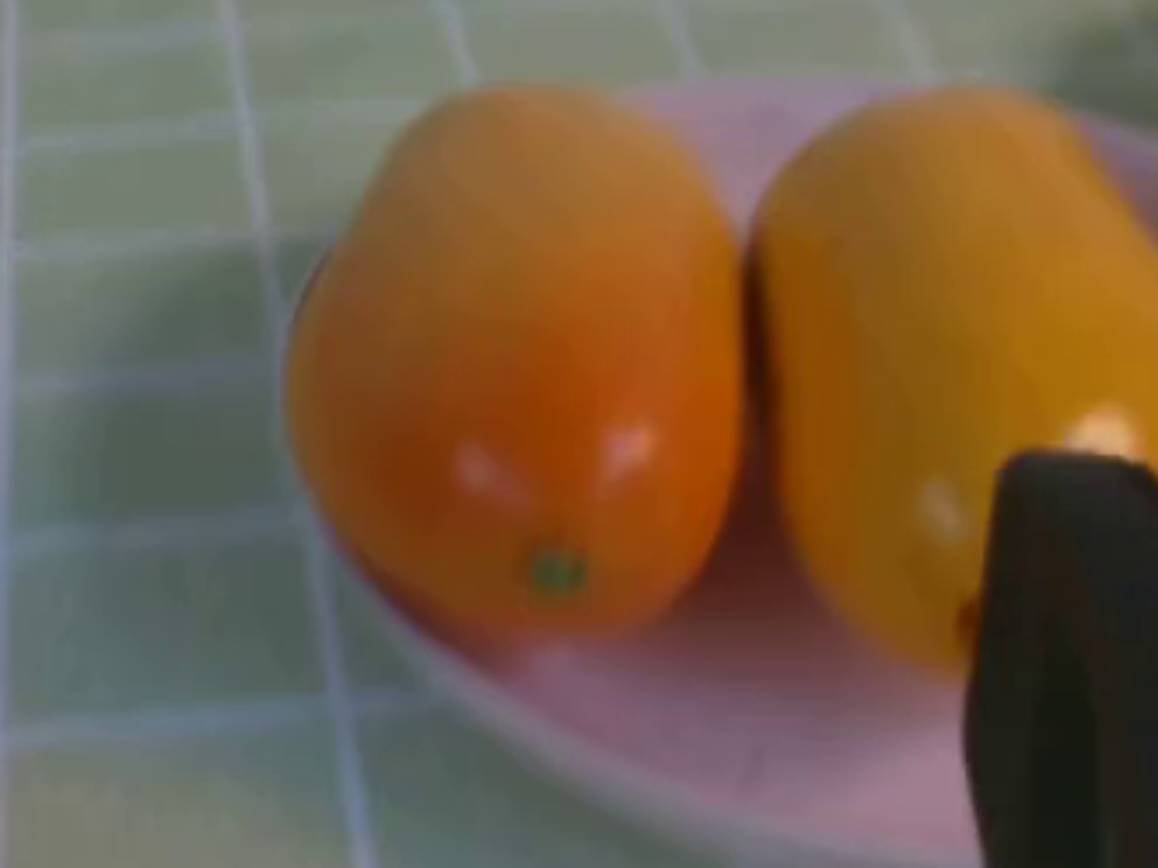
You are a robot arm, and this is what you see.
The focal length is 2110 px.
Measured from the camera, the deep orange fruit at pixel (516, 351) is two hundred seventy-four millimetres away.
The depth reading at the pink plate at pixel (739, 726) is two hundred ninety-two millimetres.
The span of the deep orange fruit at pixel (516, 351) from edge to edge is sixty-four millimetres.
